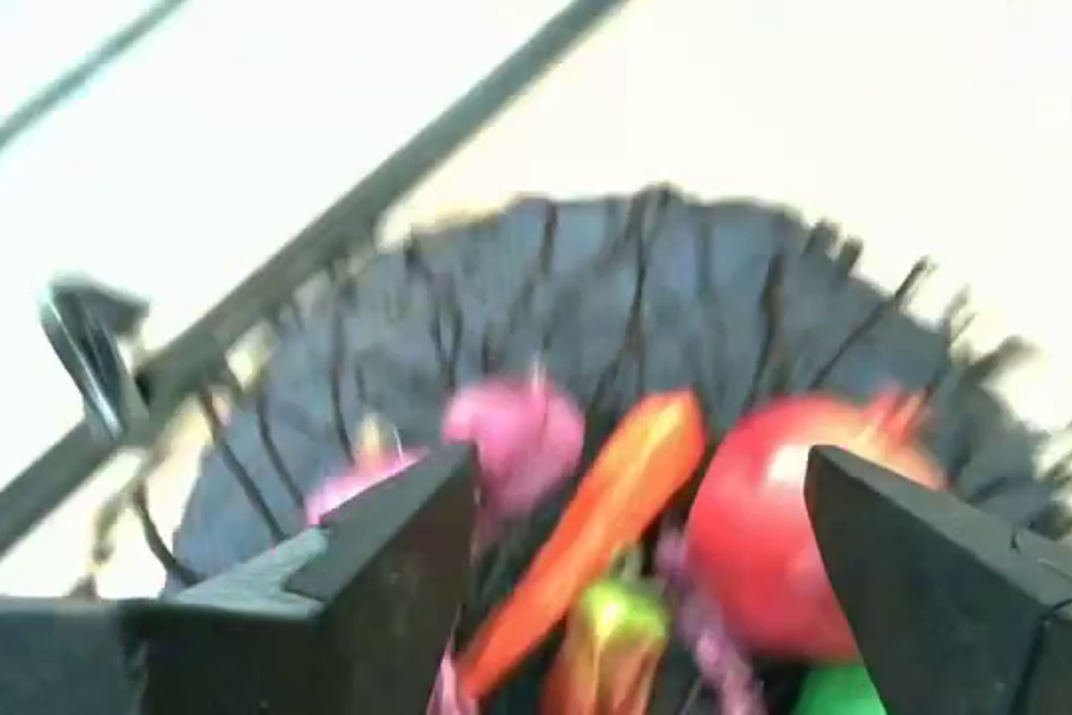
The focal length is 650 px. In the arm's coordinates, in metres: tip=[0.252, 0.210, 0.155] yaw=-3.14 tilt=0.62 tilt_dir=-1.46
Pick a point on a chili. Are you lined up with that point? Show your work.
Chili: pixel (596, 519)
Spot straight below the gripper: (655, 504)
Gap right in the image: about -0.019 m
Gap up in the image: about -0.005 m
Image right, in the arm's axes = (cos(yaw), sin(yaw)) = (cos(-3.14), sin(-3.14)) = (-1.000, -0.002)
Image up, in the arm's axes = (-sin(yaw), cos(yaw)) = (0.002, -1.000)
Move = gap right * image right + gap up * image up = -0.019 * (-1.000, -0.002) + (-0.005) * (0.002, -1.000) = (0.019, 0.005) m
New position = tip + move = (0.252, 0.210) + (0.019, 0.005) = (0.271, 0.215) m
Distance to move = sqrt(0.019^2 + 0.005^2) = 0.01965 m
Lined up (within 0.02 m)? 0.01965 < 0.02, so yes
